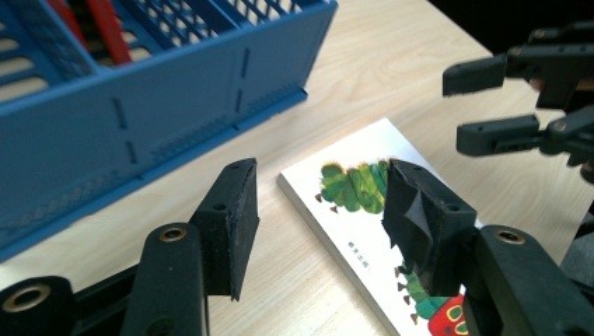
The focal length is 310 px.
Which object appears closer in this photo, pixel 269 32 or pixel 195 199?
pixel 269 32

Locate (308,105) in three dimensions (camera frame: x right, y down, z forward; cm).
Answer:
(1.2, -6.0, 29.3)

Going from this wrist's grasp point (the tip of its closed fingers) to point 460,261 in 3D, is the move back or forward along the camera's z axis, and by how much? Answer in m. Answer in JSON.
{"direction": "back", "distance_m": 0.040}

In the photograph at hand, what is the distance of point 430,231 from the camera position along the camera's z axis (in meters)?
0.078

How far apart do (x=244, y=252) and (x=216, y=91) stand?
0.138 m

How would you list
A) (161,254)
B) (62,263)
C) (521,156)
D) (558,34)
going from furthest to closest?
(521,156), (558,34), (62,263), (161,254)

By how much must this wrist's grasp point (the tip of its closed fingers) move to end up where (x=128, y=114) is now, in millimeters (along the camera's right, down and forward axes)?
(-97, -35, 43)

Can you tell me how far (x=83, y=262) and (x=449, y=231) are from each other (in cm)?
19.5

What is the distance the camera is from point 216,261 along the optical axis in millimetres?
76

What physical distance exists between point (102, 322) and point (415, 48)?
43.7 cm

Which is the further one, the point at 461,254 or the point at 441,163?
the point at 441,163

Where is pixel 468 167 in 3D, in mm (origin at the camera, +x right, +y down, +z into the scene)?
(176, -1, 309)

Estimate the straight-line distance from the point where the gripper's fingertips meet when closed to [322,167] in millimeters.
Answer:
126

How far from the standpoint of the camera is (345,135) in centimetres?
28.5

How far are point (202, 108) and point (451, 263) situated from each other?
6.75 inches

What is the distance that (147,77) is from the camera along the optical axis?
14.8cm

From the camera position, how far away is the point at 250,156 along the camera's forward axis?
0.804 ft

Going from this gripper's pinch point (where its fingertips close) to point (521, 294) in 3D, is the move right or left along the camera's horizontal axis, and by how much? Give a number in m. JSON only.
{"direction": "right", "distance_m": 0.029}

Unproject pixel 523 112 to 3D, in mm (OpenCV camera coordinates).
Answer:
(295, -72, 391)

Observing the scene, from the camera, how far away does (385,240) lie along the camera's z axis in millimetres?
222

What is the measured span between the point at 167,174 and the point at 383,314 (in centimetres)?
17.7

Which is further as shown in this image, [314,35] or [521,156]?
[521,156]

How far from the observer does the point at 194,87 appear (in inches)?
7.01

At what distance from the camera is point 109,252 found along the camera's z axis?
18.2 centimetres

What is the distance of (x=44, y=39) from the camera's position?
203mm

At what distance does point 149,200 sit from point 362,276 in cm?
15.2

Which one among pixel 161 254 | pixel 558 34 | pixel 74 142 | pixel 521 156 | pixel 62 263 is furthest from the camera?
pixel 521 156
